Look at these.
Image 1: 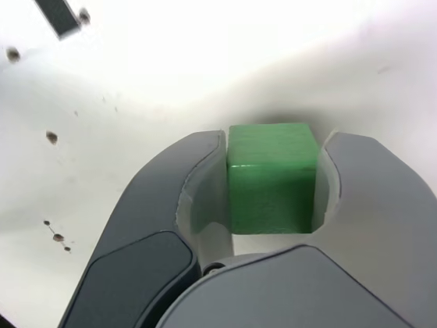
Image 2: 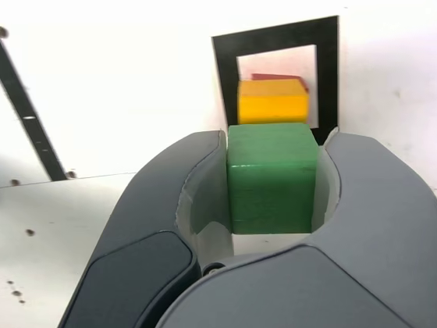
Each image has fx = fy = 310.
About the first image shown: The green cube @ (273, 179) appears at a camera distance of 12 cm.
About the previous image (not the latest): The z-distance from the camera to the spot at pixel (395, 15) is 19 cm.
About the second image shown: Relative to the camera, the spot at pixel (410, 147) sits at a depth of 27 cm.
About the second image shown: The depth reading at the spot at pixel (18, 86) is 27 cm.
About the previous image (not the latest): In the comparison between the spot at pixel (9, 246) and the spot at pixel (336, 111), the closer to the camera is the spot at pixel (336, 111).
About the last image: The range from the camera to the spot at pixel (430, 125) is 26 cm.
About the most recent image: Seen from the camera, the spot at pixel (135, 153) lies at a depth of 29 cm.
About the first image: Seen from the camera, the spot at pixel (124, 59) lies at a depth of 22 cm.
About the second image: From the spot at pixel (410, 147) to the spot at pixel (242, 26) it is 18 cm.
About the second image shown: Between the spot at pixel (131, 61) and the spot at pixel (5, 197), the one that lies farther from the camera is the spot at pixel (5, 197).
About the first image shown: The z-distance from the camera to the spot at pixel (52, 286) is 36 cm.
